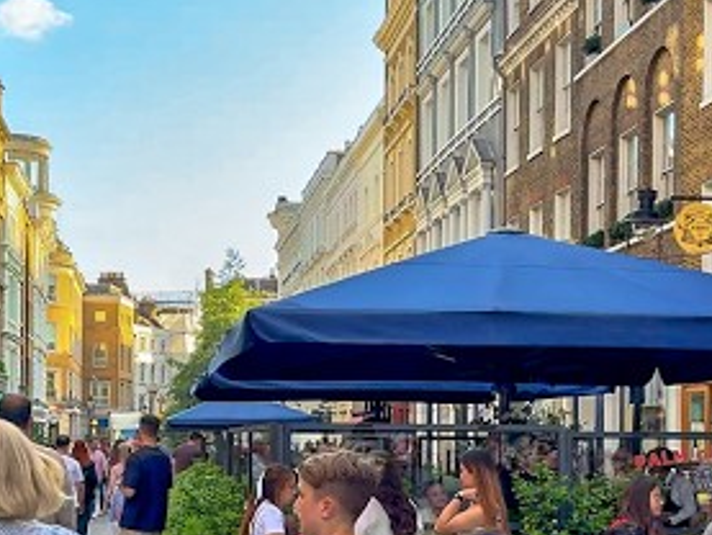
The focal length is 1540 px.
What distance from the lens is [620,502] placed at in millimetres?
8763

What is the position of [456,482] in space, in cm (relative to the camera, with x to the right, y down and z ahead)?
(88, 187, 1336)

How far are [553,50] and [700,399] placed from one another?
38.1 ft

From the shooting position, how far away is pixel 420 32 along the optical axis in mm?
50921

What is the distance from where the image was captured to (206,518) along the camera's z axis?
40.6ft

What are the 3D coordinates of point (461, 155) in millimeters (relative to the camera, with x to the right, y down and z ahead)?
(2909, -3062, 42804)

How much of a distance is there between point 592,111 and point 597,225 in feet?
7.33

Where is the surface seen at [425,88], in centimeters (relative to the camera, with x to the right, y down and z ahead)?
(223, -567, 4987)

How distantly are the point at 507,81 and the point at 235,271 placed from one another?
33120 millimetres

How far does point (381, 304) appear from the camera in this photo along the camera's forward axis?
302 inches

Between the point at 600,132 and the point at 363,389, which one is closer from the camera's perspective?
the point at 363,389

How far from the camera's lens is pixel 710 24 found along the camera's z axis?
76.4 feet

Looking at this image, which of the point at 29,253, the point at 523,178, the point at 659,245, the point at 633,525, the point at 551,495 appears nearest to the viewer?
the point at 633,525

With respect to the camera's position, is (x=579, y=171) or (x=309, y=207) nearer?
(x=579, y=171)

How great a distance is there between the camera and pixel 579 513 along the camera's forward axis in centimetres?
877

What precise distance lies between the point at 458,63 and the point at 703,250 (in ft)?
81.1

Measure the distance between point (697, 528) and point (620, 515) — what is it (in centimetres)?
153

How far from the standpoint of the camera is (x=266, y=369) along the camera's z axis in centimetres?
1107

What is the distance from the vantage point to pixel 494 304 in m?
7.62

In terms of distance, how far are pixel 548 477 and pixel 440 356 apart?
5.52 feet

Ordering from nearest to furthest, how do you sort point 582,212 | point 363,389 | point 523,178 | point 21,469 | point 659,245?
point 21,469 → point 363,389 → point 659,245 → point 582,212 → point 523,178

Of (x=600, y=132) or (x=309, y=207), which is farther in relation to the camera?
(x=309, y=207)

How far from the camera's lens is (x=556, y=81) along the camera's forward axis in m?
33.5
